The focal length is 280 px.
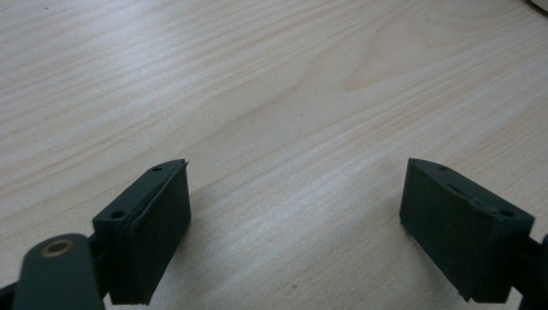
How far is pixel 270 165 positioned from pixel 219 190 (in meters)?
0.023

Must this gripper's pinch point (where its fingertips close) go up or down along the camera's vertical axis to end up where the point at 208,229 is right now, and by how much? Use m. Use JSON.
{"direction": "down", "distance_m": 0.020}

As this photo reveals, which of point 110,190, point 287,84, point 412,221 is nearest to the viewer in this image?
point 412,221

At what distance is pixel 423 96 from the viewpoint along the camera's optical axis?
0.137 m

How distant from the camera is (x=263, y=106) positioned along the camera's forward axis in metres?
0.132

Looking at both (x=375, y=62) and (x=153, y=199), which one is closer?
(x=153, y=199)

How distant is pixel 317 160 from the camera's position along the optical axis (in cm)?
11.9

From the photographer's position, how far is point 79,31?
15.4 centimetres

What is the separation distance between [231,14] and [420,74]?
110 mm

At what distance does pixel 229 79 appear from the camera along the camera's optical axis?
0.457 ft

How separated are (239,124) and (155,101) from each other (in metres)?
0.042

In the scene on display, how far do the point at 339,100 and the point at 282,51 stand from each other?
0.043 metres

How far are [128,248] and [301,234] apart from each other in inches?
2.40

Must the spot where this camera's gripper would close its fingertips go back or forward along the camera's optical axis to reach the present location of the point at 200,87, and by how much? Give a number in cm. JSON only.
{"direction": "forward", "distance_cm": 2.3}

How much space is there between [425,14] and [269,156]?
13.5 cm

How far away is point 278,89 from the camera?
0.137m

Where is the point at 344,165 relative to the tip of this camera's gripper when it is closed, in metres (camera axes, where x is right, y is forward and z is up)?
(0.020, 0.004, 0.003)

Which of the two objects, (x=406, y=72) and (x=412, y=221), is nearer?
(x=412, y=221)

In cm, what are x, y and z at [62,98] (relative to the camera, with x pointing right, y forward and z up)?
(-10.0, 13.1, 2.7)

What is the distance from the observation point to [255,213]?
0.352 ft

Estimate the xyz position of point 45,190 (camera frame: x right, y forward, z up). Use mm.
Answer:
(-90, 110, -14)

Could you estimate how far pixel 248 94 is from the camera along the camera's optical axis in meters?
0.135

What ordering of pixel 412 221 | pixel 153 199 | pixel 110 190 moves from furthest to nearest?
1. pixel 110 190
2. pixel 412 221
3. pixel 153 199

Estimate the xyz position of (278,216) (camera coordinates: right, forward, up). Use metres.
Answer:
(0.002, 0.107, -0.023)

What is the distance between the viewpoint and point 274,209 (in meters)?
0.108

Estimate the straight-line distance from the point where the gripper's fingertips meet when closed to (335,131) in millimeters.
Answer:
28

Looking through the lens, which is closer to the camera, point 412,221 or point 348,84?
point 412,221
